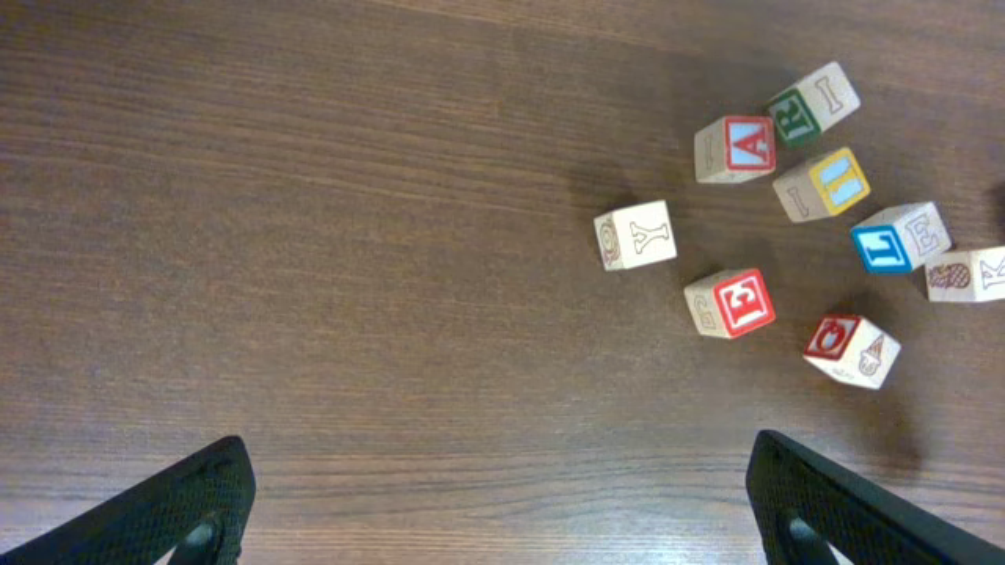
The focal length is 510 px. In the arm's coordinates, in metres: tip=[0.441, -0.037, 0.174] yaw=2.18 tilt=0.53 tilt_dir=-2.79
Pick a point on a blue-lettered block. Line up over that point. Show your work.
Blue-lettered block: at (899, 237)
Going straight down, the gripper lands at: (450, 364)
Offset right in the image ~ 0.250 m
Offset up in the image ~ 0.074 m
Image right, in the arm's axes = (cos(yaw), sin(yaw)) = (cos(2.18), sin(2.18)) = (-0.572, 0.820)
Image up, in the arm's axes = (-sin(yaw), cos(yaw)) = (-0.820, -0.572)
Move = offset right * image right + offset up * image up = 0.250 * (-0.572, 0.820) + 0.074 * (-0.820, -0.572) = (-0.204, 0.163) m
Goal = tip + move = (0.441, -0.037) + (-0.204, 0.163) = (0.237, 0.126) m
Distance to move = sqrt((-0.204)**2 + 0.163**2) = 0.261 m
Already lined up (within 0.02 m)? 0.261 >= 0.02, so no
